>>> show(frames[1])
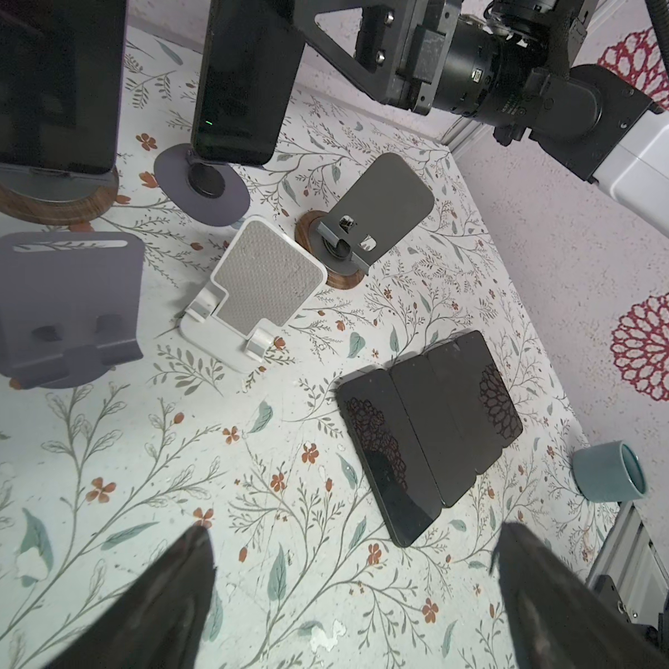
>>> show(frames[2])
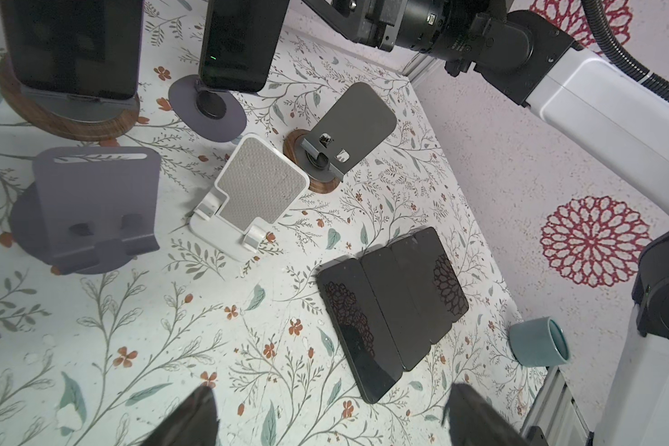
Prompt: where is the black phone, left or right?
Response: left

